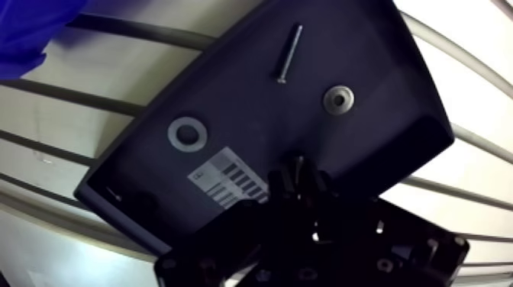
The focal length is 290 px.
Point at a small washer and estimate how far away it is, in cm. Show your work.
Pixel: (188, 146)
Opposite edges: (168, 134), (207, 134)
Span in pixels = 207 - 168 = 39 px
Actual span ≈ 2.3 cm
Depth = focal length * actual span / span in pixels = 290 * 2.3 / 39 = 17.1 cm
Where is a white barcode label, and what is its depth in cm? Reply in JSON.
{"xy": [225, 178], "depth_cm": 18.7}
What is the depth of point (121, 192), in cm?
19.1
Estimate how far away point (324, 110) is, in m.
0.162
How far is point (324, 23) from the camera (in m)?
0.136
